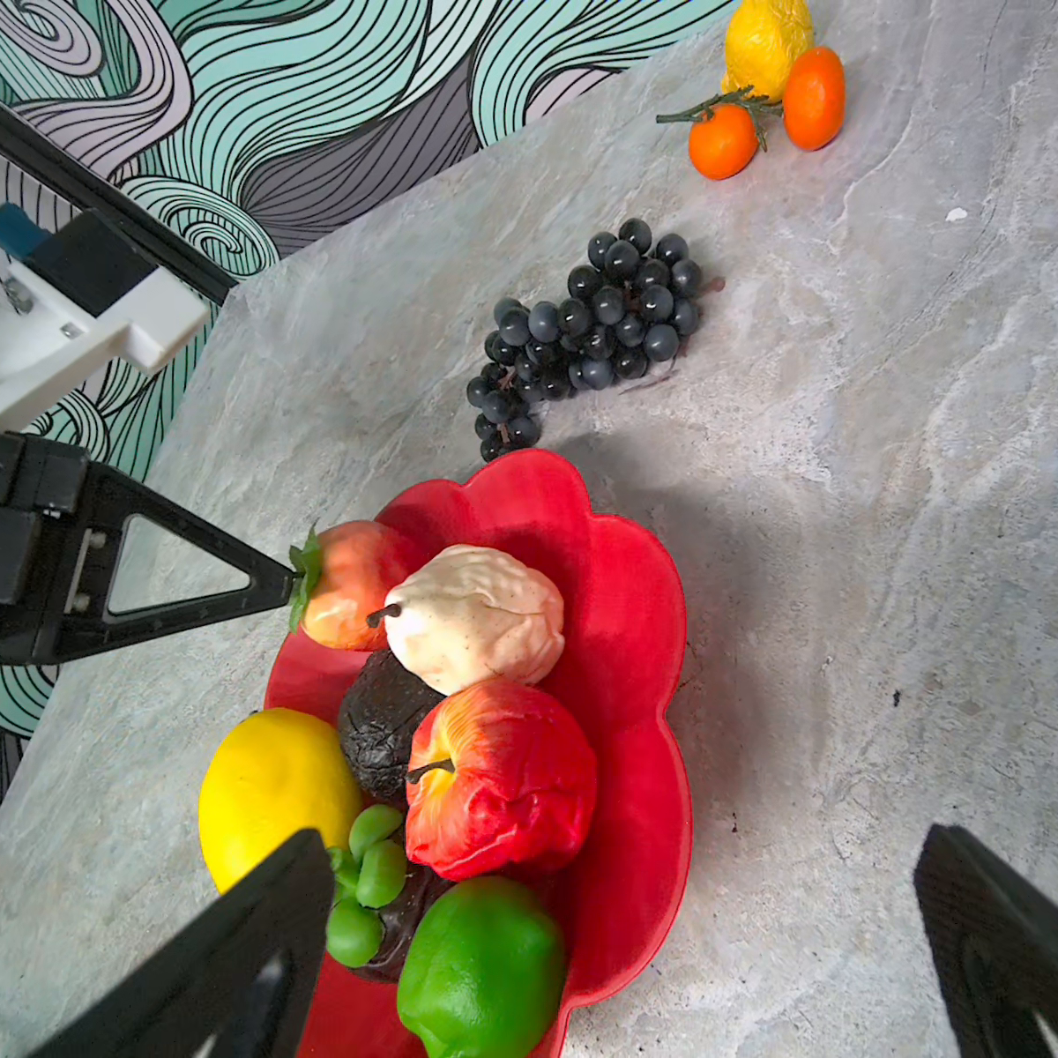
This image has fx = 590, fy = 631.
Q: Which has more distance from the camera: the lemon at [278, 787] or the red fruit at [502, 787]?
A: the lemon
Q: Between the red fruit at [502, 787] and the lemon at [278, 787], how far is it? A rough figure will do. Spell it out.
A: one hundred seventeen millimetres
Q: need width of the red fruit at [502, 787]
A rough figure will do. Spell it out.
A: seventy-one millimetres
